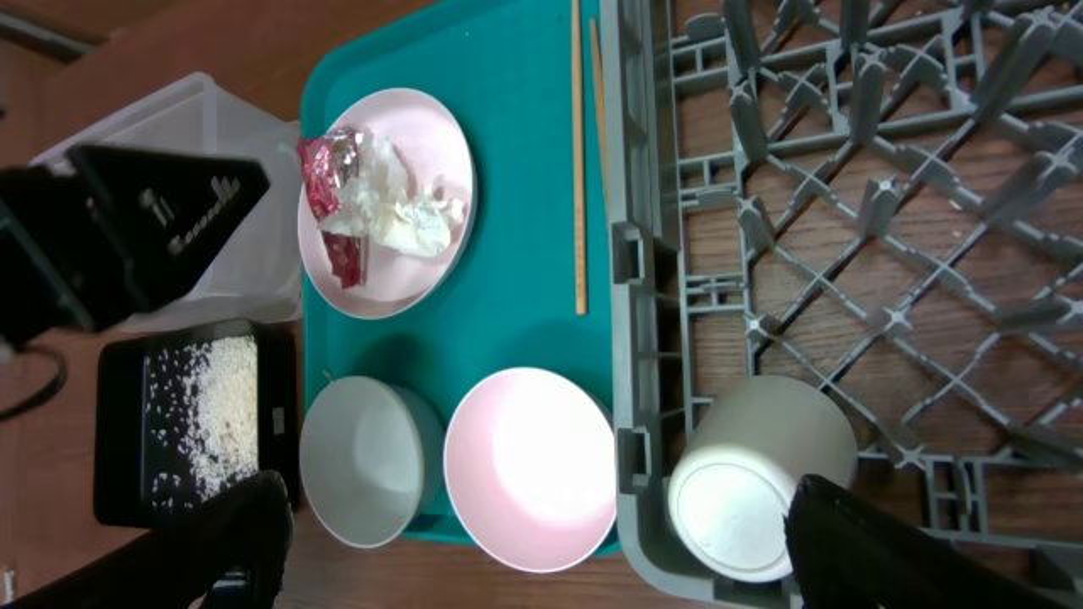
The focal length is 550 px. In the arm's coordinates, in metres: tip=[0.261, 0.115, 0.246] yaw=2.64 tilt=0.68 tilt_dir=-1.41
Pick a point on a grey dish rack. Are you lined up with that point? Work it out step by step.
Grey dish rack: pixel (880, 202)
Where the gripper would land, going straight down: (711, 411)
Gap right in the picture ≈ 0.071 m
Gap up in the picture ≈ 0.088 m
Picture right, in the arm's axes = (cos(yaw), sin(yaw)) = (cos(2.64), sin(2.64)) = (-0.877, 0.481)
Picture up, in the arm's axes = (-sin(yaw), cos(yaw)) = (-0.481, -0.877)
Move = gap right × picture right + gap up × picture up = 0.071 × (-0.877, 0.481) + 0.088 × (-0.481, -0.877) = (-0.105, -0.043) m
New position = tip + move = (0.261, 0.115) + (-0.105, -0.043) = (0.156, 0.072) m
Distance to move = √((-0.105)² + (-0.043)²) = 0.113 m
Lined up (within 0.02 m)? 0.113 ≥ 0.02, so no
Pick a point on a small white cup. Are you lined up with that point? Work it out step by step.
Small white cup: pixel (743, 482)
Where the gripper would land, going straight down: (711, 411)
Gap right in the picture ≈ 0.018 m
Gap up in the picture ≈ -0.023 m
Picture right, in the arm's axes = (cos(yaw), sin(yaw)) = (cos(2.64), sin(2.64)) = (-0.877, 0.481)
Picture up, in the arm's axes = (-sin(yaw), cos(yaw)) = (-0.481, -0.877)
Move = gap right × picture right + gap up × picture up = 0.018 × (-0.877, 0.481) + (-0.023) × (-0.481, -0.877) = (-0.005, 0.029) m
New position = tip + move = (0.261, 0.115) + (-0.005, 0.029) = (0.256, 0.144) m
Distance to move = √((-0.005)² + 0.029²) = 0.029 m
Lined up (within 0.02 m)? 0.029 ≥ 0.02, so no
